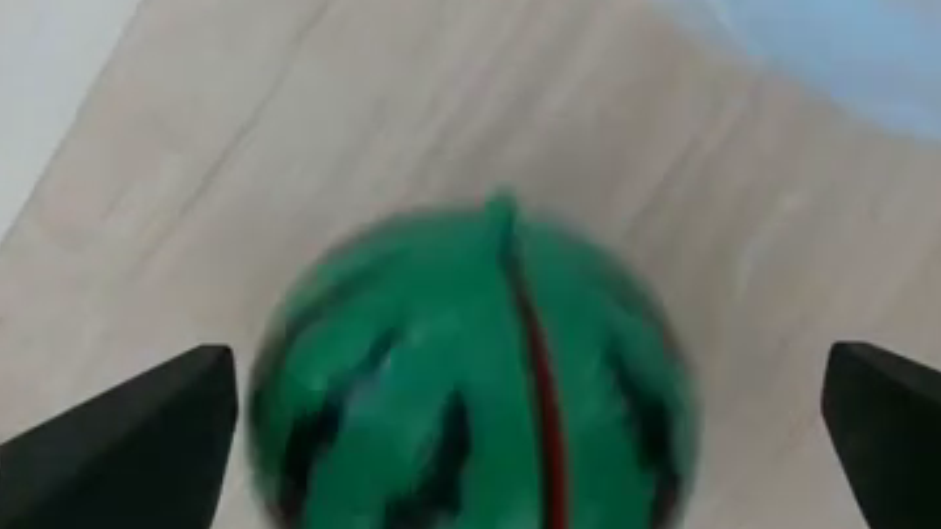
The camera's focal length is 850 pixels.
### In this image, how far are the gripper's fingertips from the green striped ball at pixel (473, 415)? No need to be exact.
0.01 meters

